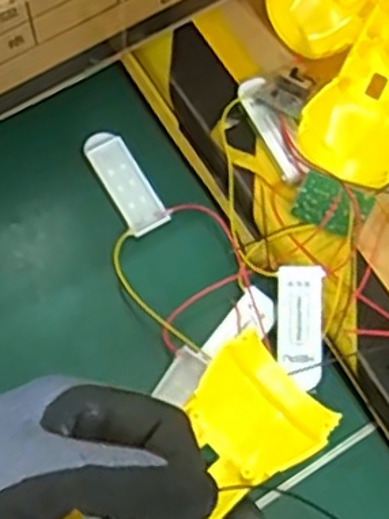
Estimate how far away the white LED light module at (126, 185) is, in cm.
40.7
